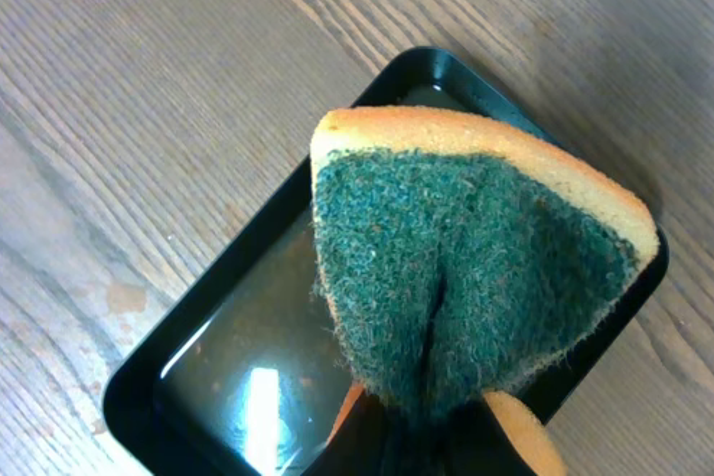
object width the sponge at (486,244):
2 in
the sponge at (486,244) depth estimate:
3 in
